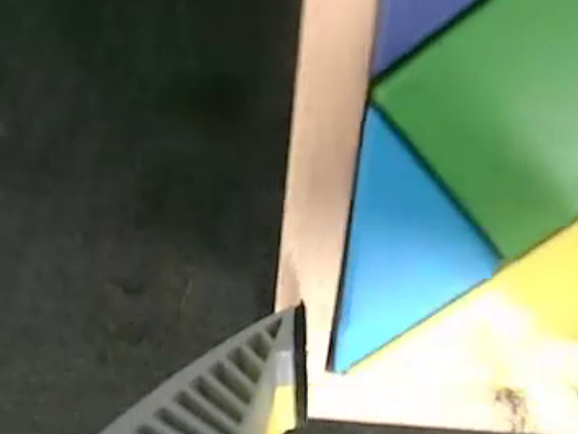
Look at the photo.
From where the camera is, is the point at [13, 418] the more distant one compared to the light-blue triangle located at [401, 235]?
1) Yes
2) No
1
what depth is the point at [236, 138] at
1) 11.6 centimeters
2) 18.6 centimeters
1
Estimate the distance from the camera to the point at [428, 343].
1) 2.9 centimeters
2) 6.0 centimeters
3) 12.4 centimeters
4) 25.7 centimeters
3
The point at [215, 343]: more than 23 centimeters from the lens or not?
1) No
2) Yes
1
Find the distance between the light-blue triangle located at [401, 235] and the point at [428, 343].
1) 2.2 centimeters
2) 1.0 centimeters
1
